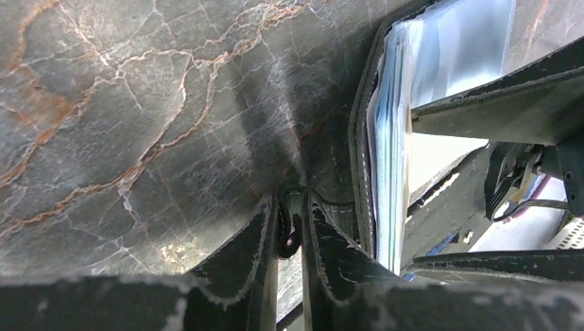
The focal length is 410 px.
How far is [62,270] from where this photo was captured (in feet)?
0.352

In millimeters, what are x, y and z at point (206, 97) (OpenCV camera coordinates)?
(-24, -19, 115)

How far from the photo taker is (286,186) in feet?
0.514

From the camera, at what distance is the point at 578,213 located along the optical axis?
0.180m

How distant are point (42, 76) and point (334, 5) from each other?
9.0 cm

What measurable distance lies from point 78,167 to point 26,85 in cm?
2.3

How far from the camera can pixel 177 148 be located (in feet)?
0.379

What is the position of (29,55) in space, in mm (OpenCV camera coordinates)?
(-53, -22, 82)

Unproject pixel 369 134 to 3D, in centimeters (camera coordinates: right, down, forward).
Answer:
(2.6, -1.0, 13.8)

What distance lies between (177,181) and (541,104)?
144mm

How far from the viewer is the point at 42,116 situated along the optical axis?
0.291 feet

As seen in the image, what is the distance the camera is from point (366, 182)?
0.137 m

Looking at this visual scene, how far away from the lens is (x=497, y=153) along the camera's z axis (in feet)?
1.021

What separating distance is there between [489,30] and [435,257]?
0.118 m

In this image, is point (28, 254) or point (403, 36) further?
point (403, 36)

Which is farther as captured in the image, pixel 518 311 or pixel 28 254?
pixel 28 254

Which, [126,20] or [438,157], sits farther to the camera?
[438,157]

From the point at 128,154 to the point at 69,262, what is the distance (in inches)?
1.27

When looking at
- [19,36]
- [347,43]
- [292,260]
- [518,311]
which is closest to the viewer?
[518,311]

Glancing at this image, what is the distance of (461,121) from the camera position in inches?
7.03

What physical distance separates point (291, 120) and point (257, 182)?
25 mm

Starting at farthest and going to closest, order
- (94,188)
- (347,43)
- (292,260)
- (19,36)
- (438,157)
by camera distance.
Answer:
1. (438,157)
2. (292,260)
3. (347,43)
4. (94,188)
5. (19,36)

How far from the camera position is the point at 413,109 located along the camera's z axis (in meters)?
0.176
